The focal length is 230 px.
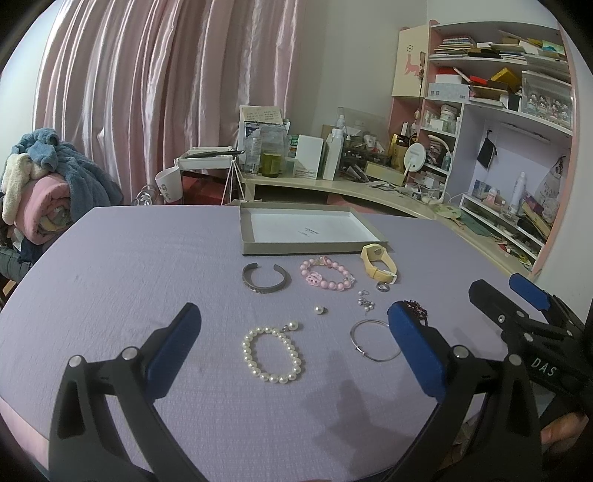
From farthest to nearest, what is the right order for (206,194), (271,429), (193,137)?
(193,137)
(206,194)
(271,429)

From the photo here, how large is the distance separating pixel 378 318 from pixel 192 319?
0.274 metres

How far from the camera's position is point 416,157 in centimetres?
104.7

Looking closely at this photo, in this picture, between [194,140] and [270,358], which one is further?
[194,140]

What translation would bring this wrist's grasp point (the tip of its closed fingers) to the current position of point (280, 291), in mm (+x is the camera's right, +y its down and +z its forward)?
(-23, 36, 196)

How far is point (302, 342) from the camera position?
0.254m

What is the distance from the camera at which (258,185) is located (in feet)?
3.086

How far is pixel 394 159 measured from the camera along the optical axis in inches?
48.37

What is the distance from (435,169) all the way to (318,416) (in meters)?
1.209

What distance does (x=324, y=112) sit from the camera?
1.161 metres

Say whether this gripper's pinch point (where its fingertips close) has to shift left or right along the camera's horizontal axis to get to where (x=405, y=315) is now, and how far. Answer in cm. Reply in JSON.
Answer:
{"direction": "right", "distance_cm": 5.2}

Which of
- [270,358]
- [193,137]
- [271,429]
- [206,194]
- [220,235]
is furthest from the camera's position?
[193,137]

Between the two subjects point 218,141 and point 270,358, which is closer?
point 270,358

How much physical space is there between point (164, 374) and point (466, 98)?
51.47 inches

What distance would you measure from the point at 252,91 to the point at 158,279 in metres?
1.100

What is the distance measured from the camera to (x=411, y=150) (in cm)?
108.4

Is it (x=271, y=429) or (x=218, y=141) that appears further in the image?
(x=218, y=141)

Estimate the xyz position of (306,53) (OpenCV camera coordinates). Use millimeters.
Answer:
(58, -1049, 944)

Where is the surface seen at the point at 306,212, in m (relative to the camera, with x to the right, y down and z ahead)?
(0.028, -0.077, 0.585)

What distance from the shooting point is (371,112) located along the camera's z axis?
1.211 m

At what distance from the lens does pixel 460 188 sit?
949 millimetres

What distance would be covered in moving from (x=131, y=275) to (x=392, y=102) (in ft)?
5.279

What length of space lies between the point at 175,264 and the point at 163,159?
3.005 ft

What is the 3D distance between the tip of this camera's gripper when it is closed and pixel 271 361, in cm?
13.5

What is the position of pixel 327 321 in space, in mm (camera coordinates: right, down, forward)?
(42, 104, 287)

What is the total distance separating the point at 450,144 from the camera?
891 mm

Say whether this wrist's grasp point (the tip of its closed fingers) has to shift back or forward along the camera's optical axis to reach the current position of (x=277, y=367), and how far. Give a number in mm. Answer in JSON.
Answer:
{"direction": "forward", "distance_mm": 87}
